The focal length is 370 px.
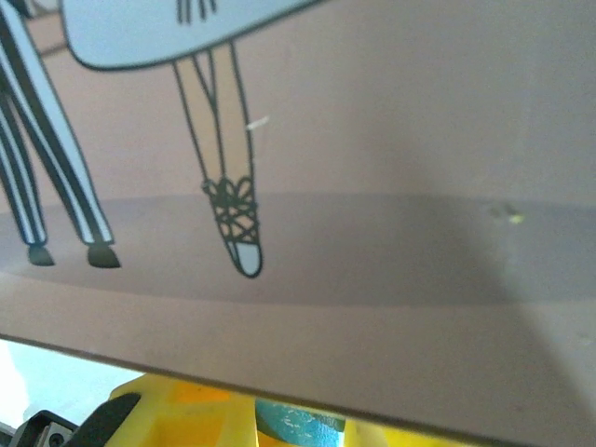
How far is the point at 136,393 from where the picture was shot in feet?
0.210

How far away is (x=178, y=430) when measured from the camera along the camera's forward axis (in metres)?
0.055

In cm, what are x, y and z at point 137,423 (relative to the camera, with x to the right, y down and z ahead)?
(-2.4, 3.1, 5.5)

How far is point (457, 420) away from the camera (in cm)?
5.5

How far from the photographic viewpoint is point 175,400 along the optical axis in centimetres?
6.2

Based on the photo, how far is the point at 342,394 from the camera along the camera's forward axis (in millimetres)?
59

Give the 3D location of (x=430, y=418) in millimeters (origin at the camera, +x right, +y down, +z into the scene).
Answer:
(21, 30, 56)

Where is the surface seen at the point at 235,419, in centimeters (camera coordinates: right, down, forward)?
(-1.0, 3.1, 5.8)

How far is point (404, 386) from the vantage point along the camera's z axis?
0.053m

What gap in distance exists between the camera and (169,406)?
0.060 meters

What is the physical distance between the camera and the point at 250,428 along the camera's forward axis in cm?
5.8

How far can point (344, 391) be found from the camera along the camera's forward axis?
0.058m
